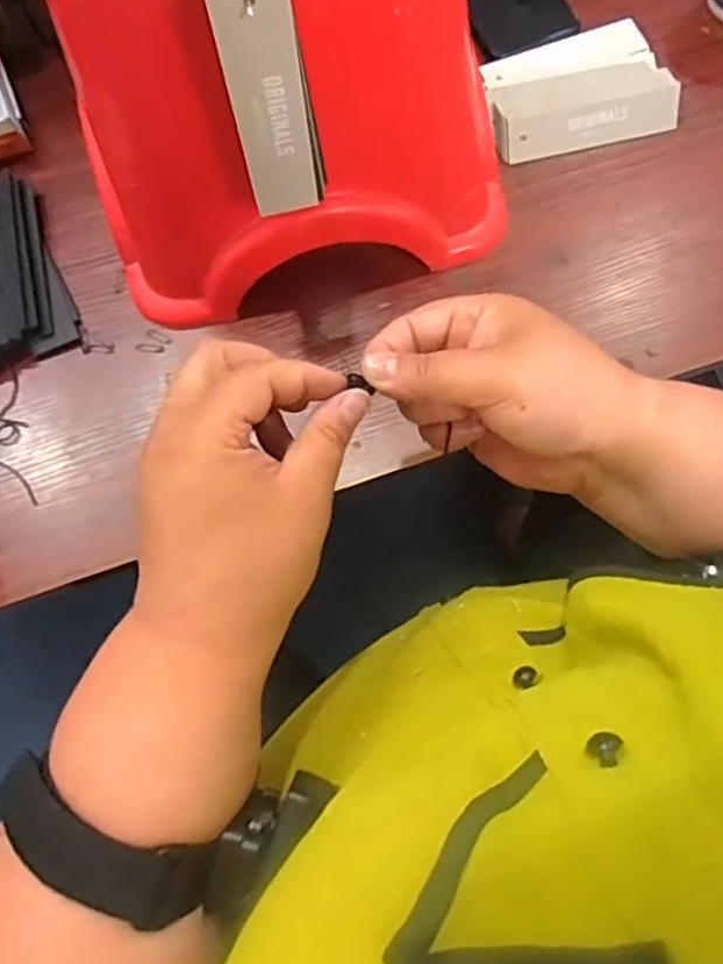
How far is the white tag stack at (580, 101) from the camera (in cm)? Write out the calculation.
Opposite edges: (493, 127), (680, 84)
Physical size ≈ 14.1 cm
Size in the image = √((680 - 493)² + (127 - 84)²) = 192 px
Focal length ≈ 720 px
Distance = focal length × physical size / size in the image = 720 × 14.1 / 192 = 52.9 cm
